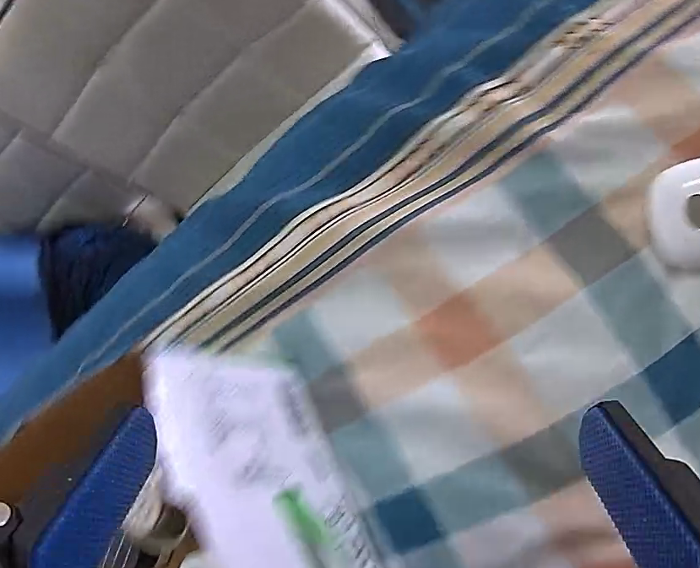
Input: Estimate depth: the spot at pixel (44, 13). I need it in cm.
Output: The camera is 47.3 centimetres from the spot at pixel (44, 13).
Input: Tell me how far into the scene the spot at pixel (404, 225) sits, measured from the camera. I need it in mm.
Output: 259 millimetres.
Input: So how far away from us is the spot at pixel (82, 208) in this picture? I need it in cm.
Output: Depth: 85.6 centimetres.
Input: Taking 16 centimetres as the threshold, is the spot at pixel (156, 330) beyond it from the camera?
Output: yes
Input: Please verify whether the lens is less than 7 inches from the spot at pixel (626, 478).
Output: yes
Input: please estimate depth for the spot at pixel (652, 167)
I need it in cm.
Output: 19.9 centimetres.
